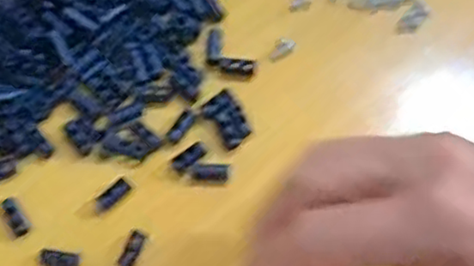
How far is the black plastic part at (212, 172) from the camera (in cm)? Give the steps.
Edge pixels: (189, 171), (230, 173)
Physical span: about 2.0 cm
Span in the image = sqrt((230 - 189)^2 + (173 - 171)^2) = 41 px
Focal length: about 640 px
Depth = focal length * physical span / span in the image = 640 * 2.0 / 41 = 31.2 cm
